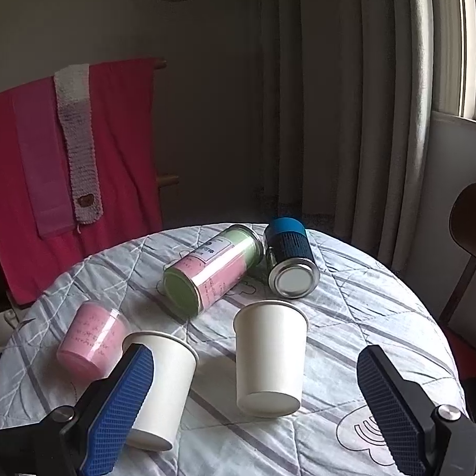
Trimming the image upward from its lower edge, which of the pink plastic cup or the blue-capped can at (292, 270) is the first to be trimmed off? the pink plastic cup
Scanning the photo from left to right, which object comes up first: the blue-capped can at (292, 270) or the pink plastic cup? the pink plastic cup
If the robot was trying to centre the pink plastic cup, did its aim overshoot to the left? no
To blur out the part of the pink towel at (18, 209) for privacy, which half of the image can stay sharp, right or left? right
